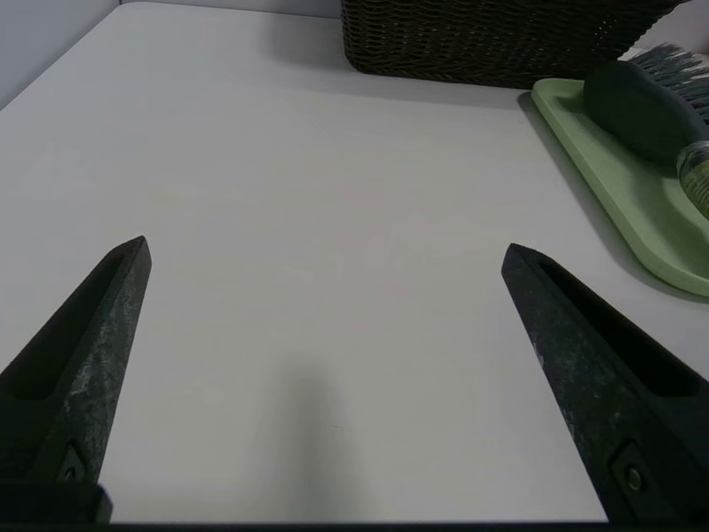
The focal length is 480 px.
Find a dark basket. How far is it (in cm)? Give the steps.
Pixel: (504, 43)
Edge pixels: (344, 44), (632, 44)
Apparent span = 632 − 344 = 288 px
Actual span ≈ 23.9 cm
Depth = focal length × actual span ÷ apparent span = 480 × 23.9 ÷ 288 = 39.8 cm
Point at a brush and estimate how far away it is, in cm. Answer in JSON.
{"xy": [675, 109], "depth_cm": 32.5}
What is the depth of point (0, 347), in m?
0.207
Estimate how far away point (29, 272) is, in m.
0.240
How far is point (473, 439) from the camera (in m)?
0.190
